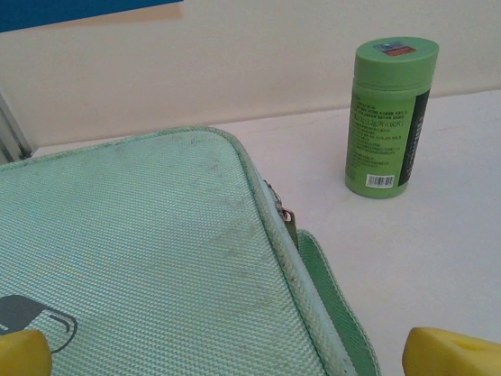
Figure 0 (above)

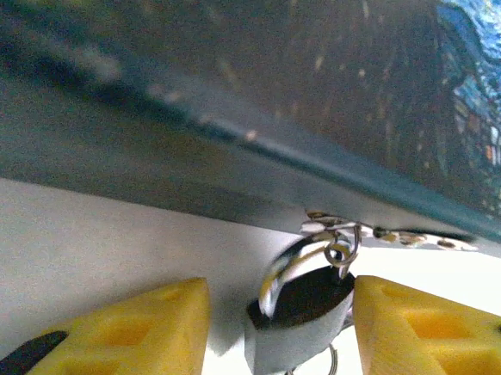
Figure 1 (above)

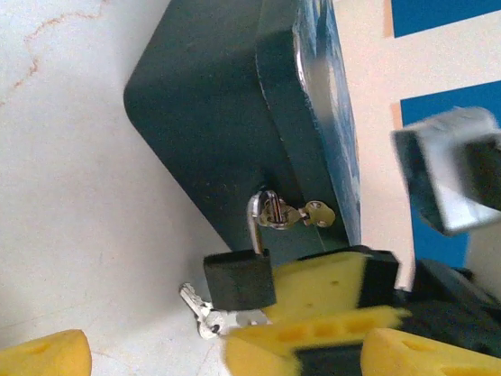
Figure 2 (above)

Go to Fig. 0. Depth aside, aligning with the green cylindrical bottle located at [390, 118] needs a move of 11.2 centimetres right and 2.9 centimetres up.
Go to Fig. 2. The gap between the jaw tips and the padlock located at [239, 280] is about 7.0 centimetres.
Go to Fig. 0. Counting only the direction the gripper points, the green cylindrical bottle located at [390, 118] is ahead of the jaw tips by 17.3 centimetres.
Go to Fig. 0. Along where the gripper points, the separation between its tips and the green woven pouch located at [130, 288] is 3.9 centimetres.
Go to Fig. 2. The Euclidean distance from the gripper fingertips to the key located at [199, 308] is 9.2 centimetres.
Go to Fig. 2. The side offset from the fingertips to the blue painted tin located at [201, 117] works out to 0.9 centimetres left.
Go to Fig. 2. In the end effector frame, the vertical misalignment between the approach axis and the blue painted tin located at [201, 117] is 4.7 centimetres up.
